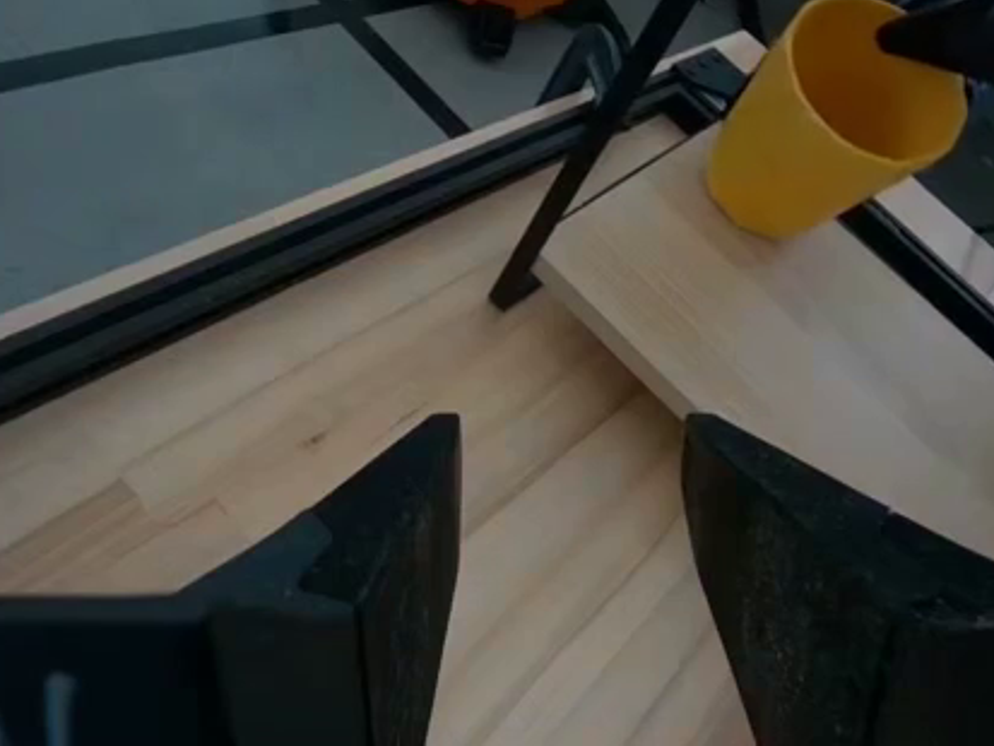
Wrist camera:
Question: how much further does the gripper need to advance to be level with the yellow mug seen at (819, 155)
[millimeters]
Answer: Close to 253 millimeters.

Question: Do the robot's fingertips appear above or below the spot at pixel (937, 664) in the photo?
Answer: The robot's fingertips appear above the spot at pixel (937, 664) in the photo.

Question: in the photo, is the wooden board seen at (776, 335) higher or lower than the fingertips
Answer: In the photo, the wooden board seen at (776, 335) appears higher than the fingertips.

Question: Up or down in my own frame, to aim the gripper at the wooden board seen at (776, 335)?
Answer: Shift down.

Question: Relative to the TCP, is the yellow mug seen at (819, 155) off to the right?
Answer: yep

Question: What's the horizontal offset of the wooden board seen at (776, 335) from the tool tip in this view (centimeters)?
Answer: Probably 11.8 centimeters to the right.

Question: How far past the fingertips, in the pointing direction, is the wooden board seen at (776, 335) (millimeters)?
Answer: Approx. 258 millimeters.

